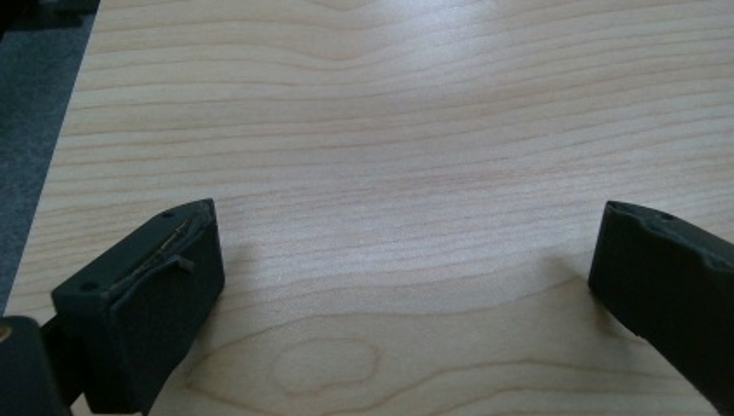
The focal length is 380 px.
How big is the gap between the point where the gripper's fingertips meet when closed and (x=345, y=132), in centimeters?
3.5

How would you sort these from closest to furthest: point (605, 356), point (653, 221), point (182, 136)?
point (653, 221), point (605, 356), point (182, 136)

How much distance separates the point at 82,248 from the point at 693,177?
172mm

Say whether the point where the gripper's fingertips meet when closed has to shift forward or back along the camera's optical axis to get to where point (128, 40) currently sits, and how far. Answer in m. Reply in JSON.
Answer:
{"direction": "forward", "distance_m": 0.018}

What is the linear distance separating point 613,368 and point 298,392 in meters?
0.074

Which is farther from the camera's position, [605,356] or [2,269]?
[2,269]

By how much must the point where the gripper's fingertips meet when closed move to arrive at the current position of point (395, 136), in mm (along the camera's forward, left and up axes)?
(1, 1, 29)

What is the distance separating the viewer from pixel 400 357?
8.9 cm

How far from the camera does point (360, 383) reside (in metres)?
0.087

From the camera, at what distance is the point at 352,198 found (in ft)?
0.347

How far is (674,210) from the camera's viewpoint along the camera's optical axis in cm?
10.3

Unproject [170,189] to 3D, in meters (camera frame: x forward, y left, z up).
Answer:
(0.108, 0.057, 0.005)

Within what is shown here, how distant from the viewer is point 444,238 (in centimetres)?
10.1

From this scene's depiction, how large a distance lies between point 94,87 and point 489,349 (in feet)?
0.473

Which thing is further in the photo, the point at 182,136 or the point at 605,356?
the point at 182,136

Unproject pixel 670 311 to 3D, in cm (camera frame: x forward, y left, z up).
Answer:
(6.3, -5.1, -1.7)

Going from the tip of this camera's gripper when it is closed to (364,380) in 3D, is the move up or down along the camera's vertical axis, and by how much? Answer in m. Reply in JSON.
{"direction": "down", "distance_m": 0.033}

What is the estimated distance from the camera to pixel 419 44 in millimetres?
129

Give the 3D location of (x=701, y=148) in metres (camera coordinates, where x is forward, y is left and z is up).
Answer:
(0.111, -0.100, 0.018)

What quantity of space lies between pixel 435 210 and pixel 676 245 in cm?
5.4

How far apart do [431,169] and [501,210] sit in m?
0.023

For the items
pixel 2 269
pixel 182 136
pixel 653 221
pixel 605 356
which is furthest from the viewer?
pixel 2 269

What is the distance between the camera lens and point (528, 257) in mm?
98

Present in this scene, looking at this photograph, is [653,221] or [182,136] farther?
[182,136]

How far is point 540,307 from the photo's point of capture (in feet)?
0.306

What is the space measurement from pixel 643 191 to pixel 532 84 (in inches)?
1.82

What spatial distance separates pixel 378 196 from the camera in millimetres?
106
